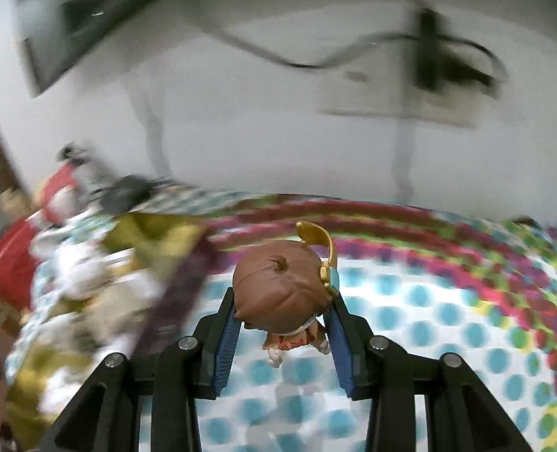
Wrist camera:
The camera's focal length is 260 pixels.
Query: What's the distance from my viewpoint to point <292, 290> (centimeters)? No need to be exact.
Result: About 9 centimeters from the camera.
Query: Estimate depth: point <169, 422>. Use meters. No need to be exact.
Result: Maybe 0.04 meters.
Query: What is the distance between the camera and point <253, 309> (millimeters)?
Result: Somewhere near 93 millimeters.
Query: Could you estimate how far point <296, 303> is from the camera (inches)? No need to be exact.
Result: 4 inches from the camera.
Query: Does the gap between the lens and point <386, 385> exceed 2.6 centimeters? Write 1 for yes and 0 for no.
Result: 1
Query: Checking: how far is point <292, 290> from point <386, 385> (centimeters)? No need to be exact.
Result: approx 5 centimeters
